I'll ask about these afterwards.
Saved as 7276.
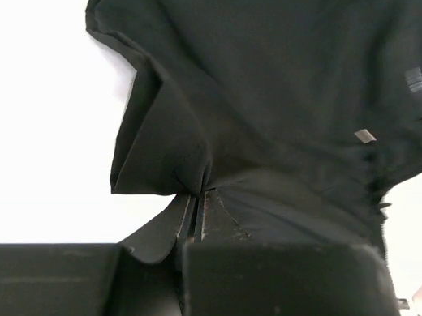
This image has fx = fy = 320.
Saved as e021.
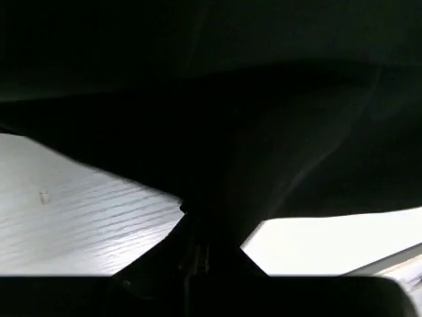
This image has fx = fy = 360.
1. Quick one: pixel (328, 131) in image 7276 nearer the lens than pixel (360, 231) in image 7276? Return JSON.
{"result": true}
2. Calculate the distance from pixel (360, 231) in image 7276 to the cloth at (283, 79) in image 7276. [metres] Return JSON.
{"result_m": 0.265}
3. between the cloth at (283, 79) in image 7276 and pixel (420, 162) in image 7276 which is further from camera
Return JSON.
{"result": "pixel (420, 162) in image 7276"}
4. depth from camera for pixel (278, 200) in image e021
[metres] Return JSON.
{"result_m": 0.164}
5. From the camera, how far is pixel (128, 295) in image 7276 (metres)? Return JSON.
{"result_m": 0.043}
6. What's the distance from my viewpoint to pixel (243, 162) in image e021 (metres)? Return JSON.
{"result_m": 0.137}
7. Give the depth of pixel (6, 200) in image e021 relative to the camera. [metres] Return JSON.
{"result_m": 0.116}
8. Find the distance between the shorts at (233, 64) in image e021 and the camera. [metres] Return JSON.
{"result_m": 0.109}
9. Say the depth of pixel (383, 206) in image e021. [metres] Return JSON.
{"result_m": 0.195}
